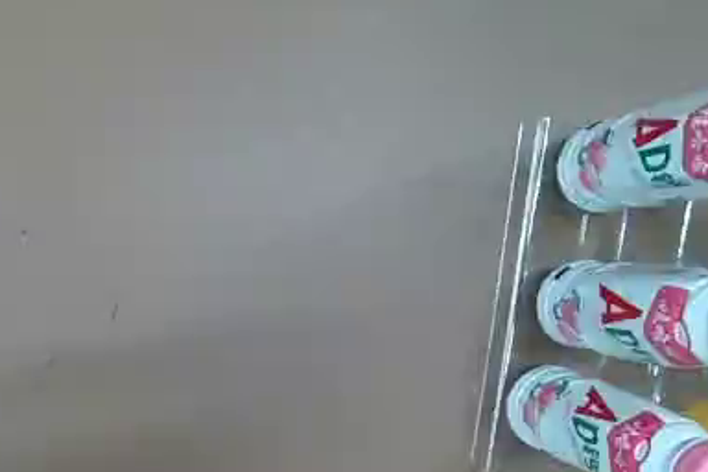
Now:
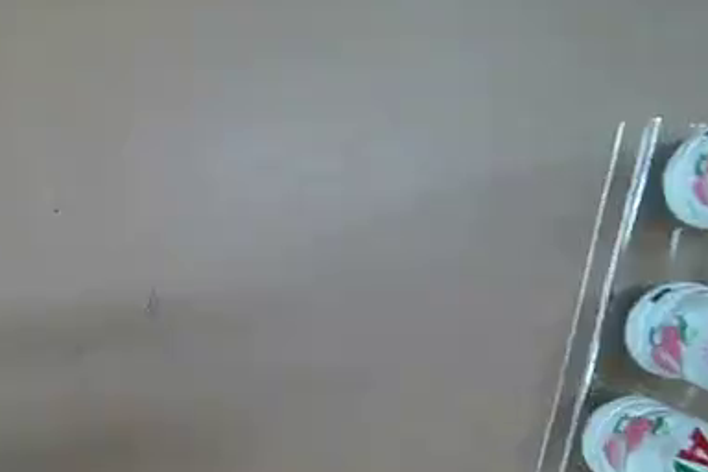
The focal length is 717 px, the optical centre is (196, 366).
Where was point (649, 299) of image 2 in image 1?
[553, 278]
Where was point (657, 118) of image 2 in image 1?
[547, 118]
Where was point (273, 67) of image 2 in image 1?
[206, 95]
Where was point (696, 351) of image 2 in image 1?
[588, 319]
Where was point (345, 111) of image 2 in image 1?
[272, 129]
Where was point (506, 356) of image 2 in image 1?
[434, 339]
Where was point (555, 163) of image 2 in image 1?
[463, 163]
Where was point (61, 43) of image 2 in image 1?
[18, 86]
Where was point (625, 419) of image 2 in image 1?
[539, 386]
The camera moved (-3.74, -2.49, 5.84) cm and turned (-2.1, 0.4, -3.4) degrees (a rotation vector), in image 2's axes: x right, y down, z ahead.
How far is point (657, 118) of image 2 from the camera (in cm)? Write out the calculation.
Match in image 1: (547, 118)
Lens distortion: small
Corrected for the turn = (547, 118) rotated by (2.1, -0.4, 3.4) degrees = (560, 111)
Disparity in x = 560 − 657 = -97 px
Pixels from centre = 560 − 196 = 364 px
Depth = (focal length × move right − pixels from centre × move ahead) / disparity = (717 × (-3.74) − 364 × 5.84) / (-97) = (-2681.58 − 2125.76) / (-97) = -4807.34 / (-97) = 49.6 cm
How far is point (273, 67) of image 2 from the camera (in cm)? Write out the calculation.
Match in image 1: (206, 95)
Lens distortion: small
Corrected for the turn = (206, 95) rotated by (2.1, -0.4, 3.4) degrees = (218, 66)
Disparity in x = 218 − 273 = -55 px
Pixels from centre = 218 − 196 = 22 px
Depth = (focal length × move right − pixels from centre × move ahead) / disparity = (717 × (-3.74) − 22 × 5.84) / (-55) = (-2681.58 − 128.48) / (-55) = -2810.06 / (-55) = 51.1 cm
